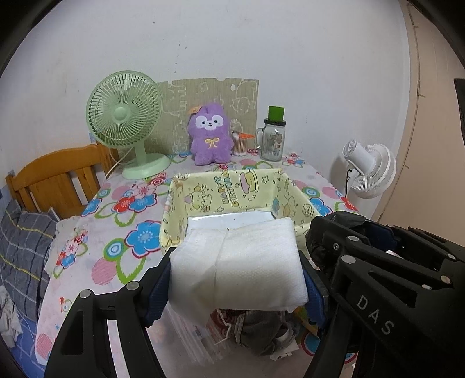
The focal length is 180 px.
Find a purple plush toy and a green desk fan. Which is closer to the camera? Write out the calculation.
Purple plush toy: at (209, 126), depth ≈ 52.4 cm
Green desk fan: at (123, 110), depth ≈ 32.6 cm
Depths: 32.6 < 52.4
Closer to the camera: green desk fan
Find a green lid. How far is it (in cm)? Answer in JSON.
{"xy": [275, 112], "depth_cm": 50.2}
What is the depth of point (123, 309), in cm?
5.2
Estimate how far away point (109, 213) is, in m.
0.351
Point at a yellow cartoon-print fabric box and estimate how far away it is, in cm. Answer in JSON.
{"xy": [207, 193], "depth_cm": 31.0}
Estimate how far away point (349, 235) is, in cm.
9.1
